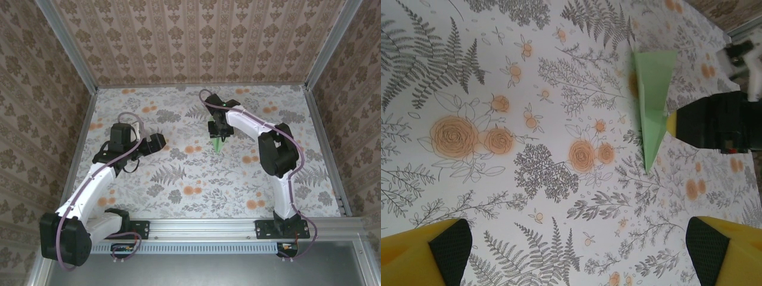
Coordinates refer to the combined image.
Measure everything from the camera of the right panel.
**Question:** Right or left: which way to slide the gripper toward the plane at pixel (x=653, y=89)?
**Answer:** In this image, the plane at pixel (x=653, y=89) sits on the gripper's right.

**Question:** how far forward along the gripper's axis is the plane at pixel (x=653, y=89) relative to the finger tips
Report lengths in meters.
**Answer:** In the pointing direction, the distance still to close between the jaws and the plane at pixel (x=653, y=89) is 0.302 m.

